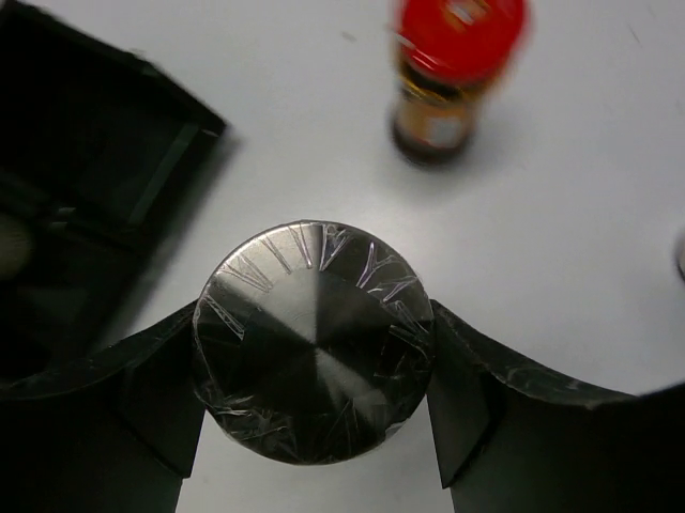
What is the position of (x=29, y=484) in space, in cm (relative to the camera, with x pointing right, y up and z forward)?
(-4.5, -3.3, 6.1)

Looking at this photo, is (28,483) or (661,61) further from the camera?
(661,61)

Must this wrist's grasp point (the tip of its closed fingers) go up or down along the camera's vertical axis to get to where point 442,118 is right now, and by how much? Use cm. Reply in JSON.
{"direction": "up", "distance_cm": 10.4}

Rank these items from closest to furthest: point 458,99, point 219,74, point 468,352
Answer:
point 468,352 → point 458,99 → point 219,74

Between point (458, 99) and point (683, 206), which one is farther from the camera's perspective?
point (683, 206)

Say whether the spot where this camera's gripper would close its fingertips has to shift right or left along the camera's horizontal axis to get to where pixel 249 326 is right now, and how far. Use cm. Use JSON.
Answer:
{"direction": "left", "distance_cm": 1.7}

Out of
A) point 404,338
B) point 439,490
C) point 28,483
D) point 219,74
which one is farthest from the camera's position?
point 219,74

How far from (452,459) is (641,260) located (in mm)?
279

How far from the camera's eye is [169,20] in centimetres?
36.7

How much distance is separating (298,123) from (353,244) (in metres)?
0.251

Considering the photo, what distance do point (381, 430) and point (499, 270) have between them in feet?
0.747

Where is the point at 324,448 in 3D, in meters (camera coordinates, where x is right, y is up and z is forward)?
(-0.003, -0.051, 0.113)

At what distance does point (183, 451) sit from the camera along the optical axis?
0.113m

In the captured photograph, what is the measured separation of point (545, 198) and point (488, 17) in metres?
0.161

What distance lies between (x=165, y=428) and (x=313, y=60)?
12.74 inches

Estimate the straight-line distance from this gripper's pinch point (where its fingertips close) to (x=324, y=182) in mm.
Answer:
201

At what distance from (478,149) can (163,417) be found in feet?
0.979

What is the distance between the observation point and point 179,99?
30.4 centimetres

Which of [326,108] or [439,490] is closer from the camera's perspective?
[439,490]

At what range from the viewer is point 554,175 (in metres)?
0.315

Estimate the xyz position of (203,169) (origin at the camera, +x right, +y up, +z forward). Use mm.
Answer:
(-108, 75, 346)

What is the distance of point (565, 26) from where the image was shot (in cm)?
32.9

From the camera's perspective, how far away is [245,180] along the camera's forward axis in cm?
34.1

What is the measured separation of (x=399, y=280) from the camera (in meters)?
0.117

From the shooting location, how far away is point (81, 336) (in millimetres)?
304

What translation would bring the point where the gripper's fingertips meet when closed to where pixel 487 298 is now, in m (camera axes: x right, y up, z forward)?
(0.118, -0.011, 0.160)

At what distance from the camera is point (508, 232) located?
0.314 meters
